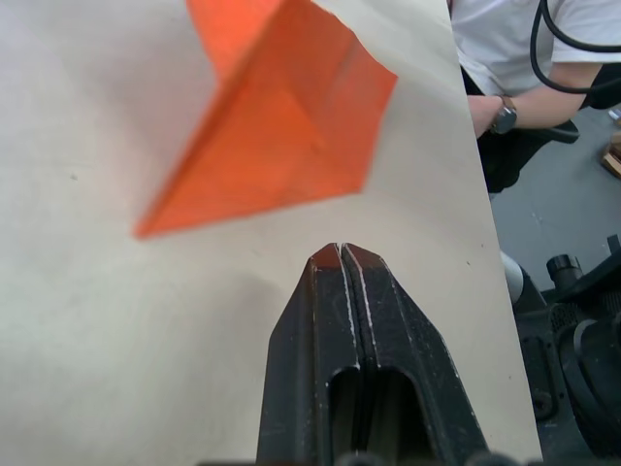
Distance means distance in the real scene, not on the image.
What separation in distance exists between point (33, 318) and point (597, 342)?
324 mm

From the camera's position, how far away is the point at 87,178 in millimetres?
117

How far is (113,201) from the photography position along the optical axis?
0.381 feet

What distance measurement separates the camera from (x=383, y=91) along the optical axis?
234 mm

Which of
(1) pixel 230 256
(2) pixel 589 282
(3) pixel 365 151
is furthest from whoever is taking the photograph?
(2) pixel 589 282

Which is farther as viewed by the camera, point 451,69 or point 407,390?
point 451,69

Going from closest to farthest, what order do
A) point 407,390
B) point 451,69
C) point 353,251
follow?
point 407,390 → point 353,251 → point 451,69

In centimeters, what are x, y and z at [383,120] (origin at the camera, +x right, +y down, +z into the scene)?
(4.1, -6.3, 21.6)

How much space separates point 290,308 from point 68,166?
0.297ft

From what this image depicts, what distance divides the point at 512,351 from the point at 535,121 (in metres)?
0.78

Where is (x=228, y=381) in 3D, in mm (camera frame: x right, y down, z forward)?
(-22, 41, 103)

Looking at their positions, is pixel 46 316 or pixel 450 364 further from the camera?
pixel 46 316

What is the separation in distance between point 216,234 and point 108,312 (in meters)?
0.04

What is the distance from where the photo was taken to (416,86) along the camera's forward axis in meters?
0.27

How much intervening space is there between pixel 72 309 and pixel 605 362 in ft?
1.02

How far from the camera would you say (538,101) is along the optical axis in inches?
29.58

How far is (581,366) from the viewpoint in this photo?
0.860 ft

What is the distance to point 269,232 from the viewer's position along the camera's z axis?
0.13 m

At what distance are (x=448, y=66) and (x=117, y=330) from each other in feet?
1.07

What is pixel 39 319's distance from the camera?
0.09 metres

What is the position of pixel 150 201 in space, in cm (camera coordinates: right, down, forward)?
(-5.1, -1.0, 12.1)

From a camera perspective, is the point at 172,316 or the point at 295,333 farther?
the point at 172,316

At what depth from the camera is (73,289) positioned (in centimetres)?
9.9
